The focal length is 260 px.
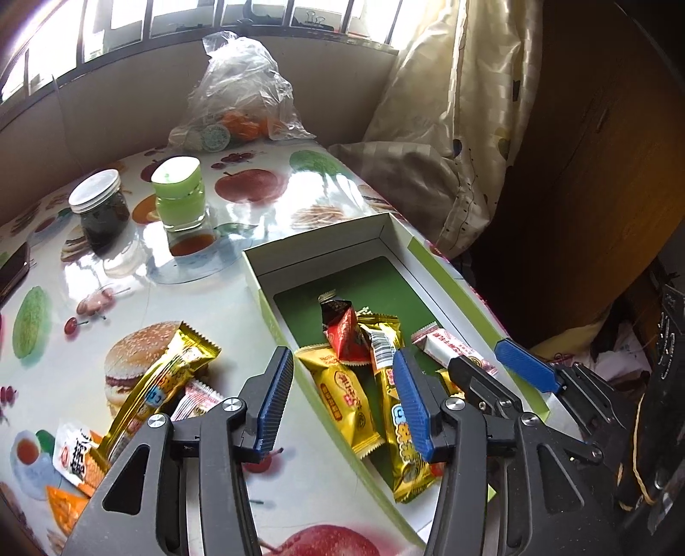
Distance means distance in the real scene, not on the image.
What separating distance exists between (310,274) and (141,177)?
12.30 inches

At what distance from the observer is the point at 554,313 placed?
650 millimetres

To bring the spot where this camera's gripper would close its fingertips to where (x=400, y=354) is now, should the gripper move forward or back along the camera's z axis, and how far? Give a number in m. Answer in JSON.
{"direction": "back", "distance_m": 0.019}

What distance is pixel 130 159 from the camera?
308 mm

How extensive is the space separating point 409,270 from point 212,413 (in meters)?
0.218

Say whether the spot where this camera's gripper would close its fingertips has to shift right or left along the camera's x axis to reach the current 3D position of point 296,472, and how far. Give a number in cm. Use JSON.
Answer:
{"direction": "left", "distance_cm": 2.8}

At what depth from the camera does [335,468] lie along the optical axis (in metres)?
0.140

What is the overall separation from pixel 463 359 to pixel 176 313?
20.8 centimetres

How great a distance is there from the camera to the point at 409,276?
24.8 cm

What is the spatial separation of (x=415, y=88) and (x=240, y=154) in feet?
1.507

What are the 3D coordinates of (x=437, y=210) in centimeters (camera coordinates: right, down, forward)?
(21.7, -17.3, 54.8)

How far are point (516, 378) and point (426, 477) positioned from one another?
0.110m

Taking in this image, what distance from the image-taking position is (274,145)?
1.240ft

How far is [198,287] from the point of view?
0.200 metres

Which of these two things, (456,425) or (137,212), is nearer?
(456,425)

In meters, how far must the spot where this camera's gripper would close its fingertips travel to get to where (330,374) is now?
0.027

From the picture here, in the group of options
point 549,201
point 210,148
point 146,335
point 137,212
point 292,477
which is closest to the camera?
point 292,477

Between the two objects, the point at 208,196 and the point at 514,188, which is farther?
the point at 514,188

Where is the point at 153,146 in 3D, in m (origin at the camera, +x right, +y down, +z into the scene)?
(-0.354, -0.268, 0.352)

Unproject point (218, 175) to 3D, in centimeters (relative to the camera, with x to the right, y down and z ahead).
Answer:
(-16.4, -15.1, 30.5)

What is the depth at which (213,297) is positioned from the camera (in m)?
0.198

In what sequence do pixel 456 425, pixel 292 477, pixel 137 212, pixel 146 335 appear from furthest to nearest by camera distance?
pixel 137 212, pixel 146 335, pixel 292 477, pixel 456 425

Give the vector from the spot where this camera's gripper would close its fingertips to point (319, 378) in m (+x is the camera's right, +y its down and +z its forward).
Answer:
(-0.013, 0.021, 0.025)

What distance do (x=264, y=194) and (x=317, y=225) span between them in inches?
3.28

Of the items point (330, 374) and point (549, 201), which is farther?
point (549, 201)

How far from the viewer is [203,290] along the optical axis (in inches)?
7.86

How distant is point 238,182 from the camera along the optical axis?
300 mm
